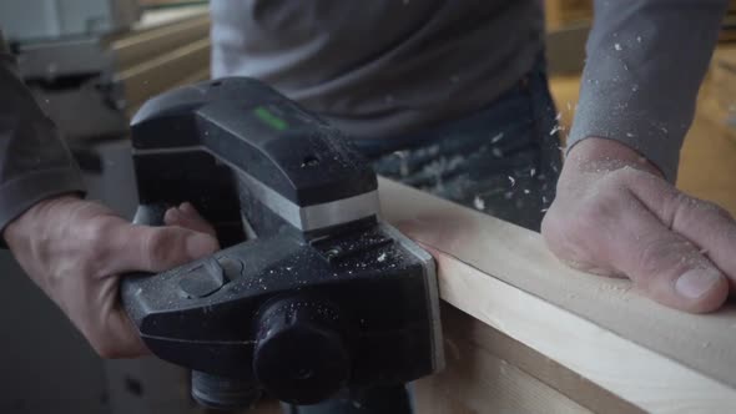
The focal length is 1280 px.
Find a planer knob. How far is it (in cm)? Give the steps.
Location: (301, 349)
Opposite edges: (295, 296), (307, 404)
Apparent size = sqrt((307 - 295)^2 + (404 - 296)^2) = 109 px
Physical size: about 6.0 cm
Depth = focal length * physical size / apparent size = 1280 * 6.0 / 109 = 70.5 cm
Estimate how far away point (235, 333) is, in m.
0.72
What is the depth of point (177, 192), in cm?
91.9
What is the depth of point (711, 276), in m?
0.64
